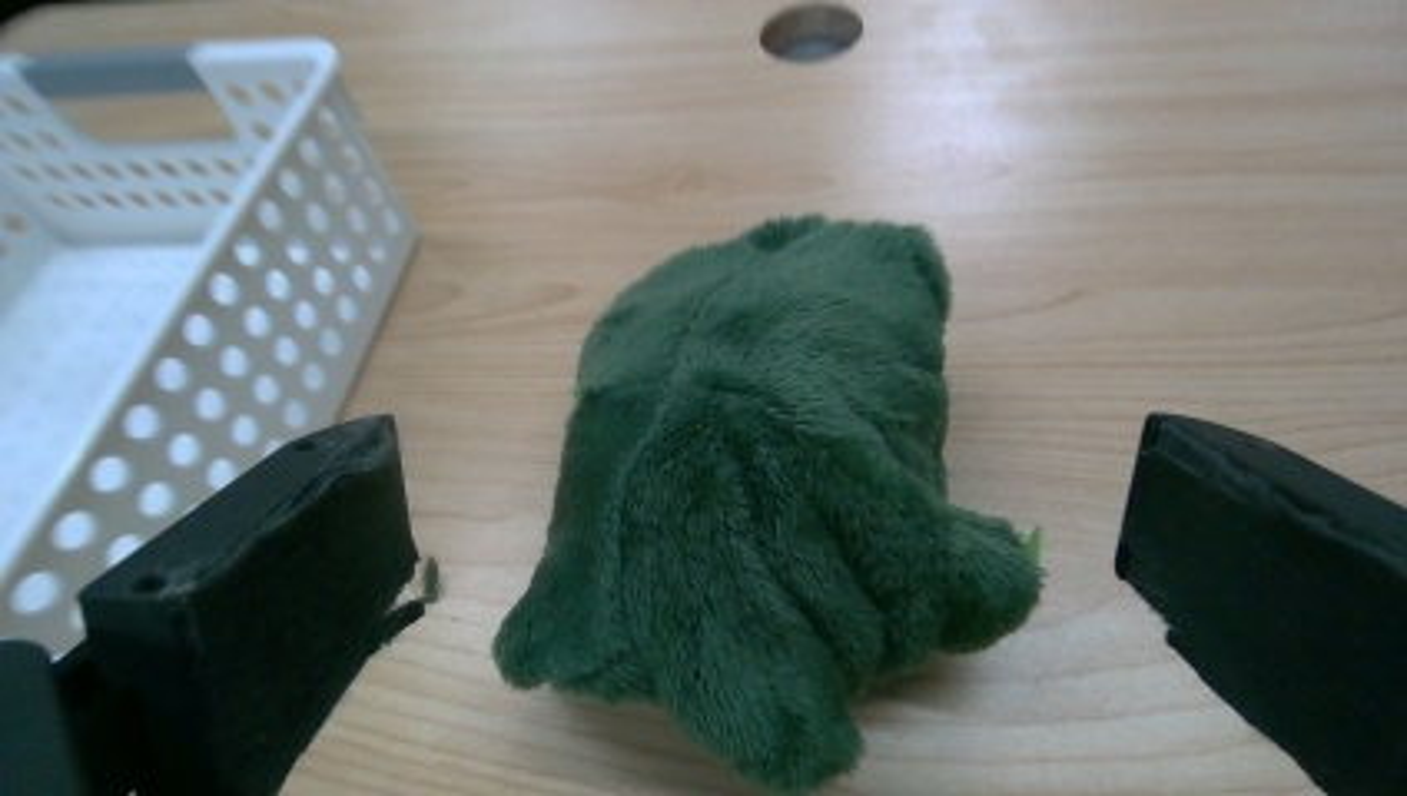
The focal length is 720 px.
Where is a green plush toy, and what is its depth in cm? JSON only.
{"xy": [768, 499], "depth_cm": 15.0}
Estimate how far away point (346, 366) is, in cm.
27.7
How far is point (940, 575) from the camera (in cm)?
15.3
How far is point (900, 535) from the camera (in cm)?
15.1
